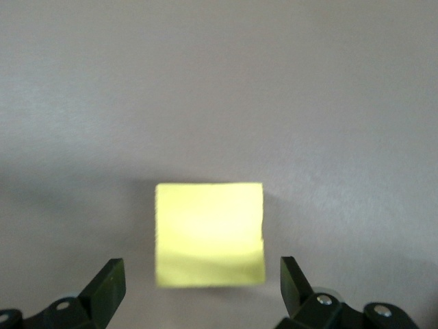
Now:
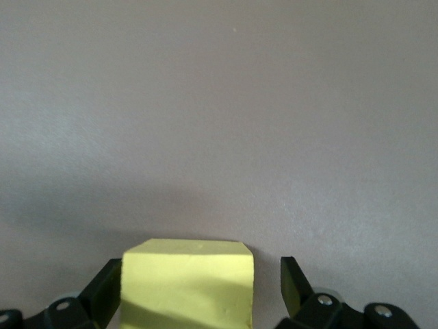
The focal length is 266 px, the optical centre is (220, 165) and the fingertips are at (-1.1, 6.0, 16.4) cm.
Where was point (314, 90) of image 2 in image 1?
[311, 50]
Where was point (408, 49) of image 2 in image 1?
[397, 9]
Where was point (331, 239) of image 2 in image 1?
[326, 180]
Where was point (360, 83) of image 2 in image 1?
[352, 44]
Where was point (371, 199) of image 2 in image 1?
[361, 147]
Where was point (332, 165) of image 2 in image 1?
[327, 118]
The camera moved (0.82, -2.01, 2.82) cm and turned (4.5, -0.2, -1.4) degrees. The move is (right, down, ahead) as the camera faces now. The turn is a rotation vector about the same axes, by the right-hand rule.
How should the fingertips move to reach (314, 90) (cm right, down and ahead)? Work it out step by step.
Match in image 1: (311, 50)
Lens distortion: small
With the camera's turn undone = (311, 50) rotated by (-4.5, 0.2, 1.4) degrees = (312, 76)
Shift in y = 76 - 90 = -14 px
Pixels from centre = 76 - 165 = -89 px
Depth = (focal length * move down - pixels from centre * move ahead) / shift = (266 * (-2.01) - (-89) * 2.82) / (-14) = (-534.66 - (-250.98)) / (-14) = -283.68 / (-14) = 20.3 cm
Right of the camera = (x - centre x) * depth / focal length = (314 - 220) * 20.3 / 266 = 7.2 cm
Down from the camera = (y - centre y) * depth / focal length = (90 - 165) * 20.3 / 266 = -5.7 cm
From the fingertips = (right, down, depth) - fingertips = (7.2, -5.7, 20.3) - (-1.1, 6.0, 16.4) = (8.3, -11.7, 3.9) cm
Would the fingertips close on that exact spot? no
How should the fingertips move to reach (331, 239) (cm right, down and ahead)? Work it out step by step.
Match in image 1: (326, 180)
Lens distortion: small
With the camera's turn undone = (326, 180) rotated by (-4.5, 0.2, 1.4) degrees = (327, 204)
Shift in y = 204 - 239 = -35 px
Pixels from centre = 204 - 165 = 39 px
Depth = (focal length * move down - pixels from centre * move ahead) / shift = (266 * (-2.01) - 39 * 2.82) / (-35) = (-534.66 - 109.98) / (-35) = -644.64 / (-35) = 18.4 cm
Right of the camera = (x - centre x) * depth / focal length = (331 - 220) * 18.4 / 266 = 7.7 cm
Down from the camera = (y - centre y) * depth / focal length = (239 - 165) * 18.4 / 266 = 5.1 cm
From the fingertips = (right, down, depth) - fingertips = (7.7, 5.1, 18.4) - (-1.1, 6.0, 16.4) = (8.8, -0.9, 2.0) cm
Would the fingertips close on that exact spot? no
